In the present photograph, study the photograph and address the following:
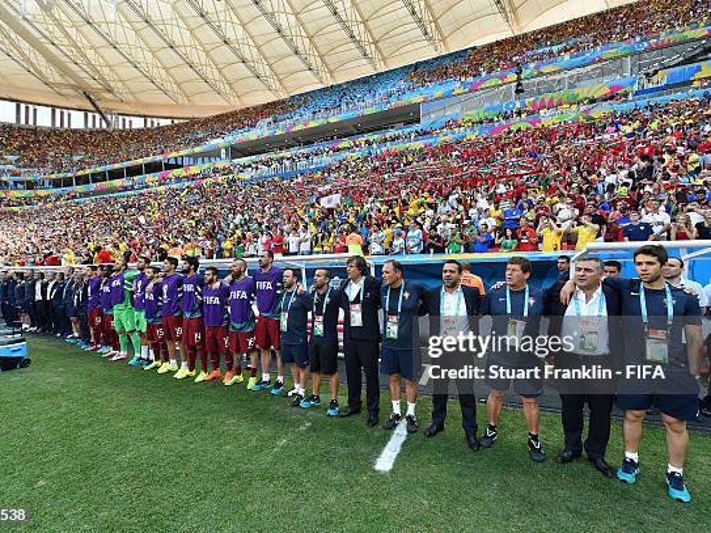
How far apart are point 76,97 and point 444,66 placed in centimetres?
3970

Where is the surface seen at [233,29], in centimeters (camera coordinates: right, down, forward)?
(-936, -1816, 3088)

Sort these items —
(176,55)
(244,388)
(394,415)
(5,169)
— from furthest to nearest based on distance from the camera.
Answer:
(5,169), (176,55), (244,388), (394,415)

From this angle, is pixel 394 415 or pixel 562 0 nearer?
pixel 394 415

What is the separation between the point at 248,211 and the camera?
20880mm

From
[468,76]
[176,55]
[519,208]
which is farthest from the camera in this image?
[176,55]

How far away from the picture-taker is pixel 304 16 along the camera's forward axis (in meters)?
29.6

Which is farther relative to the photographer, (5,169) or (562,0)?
(5,169)

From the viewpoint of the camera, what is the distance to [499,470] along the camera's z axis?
3.42 meters

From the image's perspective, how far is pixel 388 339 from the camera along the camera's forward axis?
4364 mm

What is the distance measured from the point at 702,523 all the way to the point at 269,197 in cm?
2194

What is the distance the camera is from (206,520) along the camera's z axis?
2717 mm

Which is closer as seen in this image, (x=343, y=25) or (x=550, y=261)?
(x=550, y=261)

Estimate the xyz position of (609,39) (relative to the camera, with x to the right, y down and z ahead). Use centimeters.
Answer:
(1409, -1260, 2323)

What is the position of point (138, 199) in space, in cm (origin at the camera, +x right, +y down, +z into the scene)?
(-1807, -554, 3315)

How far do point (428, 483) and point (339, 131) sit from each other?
35.9 meters

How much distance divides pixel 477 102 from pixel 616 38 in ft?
25.2

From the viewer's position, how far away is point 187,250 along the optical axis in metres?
13.0

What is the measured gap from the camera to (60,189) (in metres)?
43.9

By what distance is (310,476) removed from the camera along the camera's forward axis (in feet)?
10.9

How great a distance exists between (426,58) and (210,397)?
121ft

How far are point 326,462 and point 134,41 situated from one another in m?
38.9

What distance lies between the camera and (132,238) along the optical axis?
864 inches
